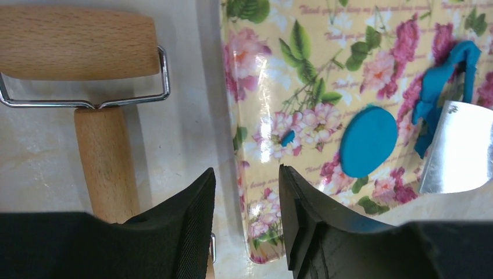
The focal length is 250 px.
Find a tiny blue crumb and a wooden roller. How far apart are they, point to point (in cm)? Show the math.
Tiny blue crumb: pixel (287, 138), depth ≈ 18.5 cm
Wooden roller: pixel (75, 43), depth ≈ 10.1 cm
Offset across the image ≈ 10.5 cm
Depth offset = 18.5 - 10.1 = 8.4 cm
Distance = sqrt(offset across the image^2 + depth offset^2) = sqrt(10.5^2 + 8.4^2) = 13.4 cm
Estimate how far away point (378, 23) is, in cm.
18.5
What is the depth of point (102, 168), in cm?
12.5
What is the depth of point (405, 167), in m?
0.263
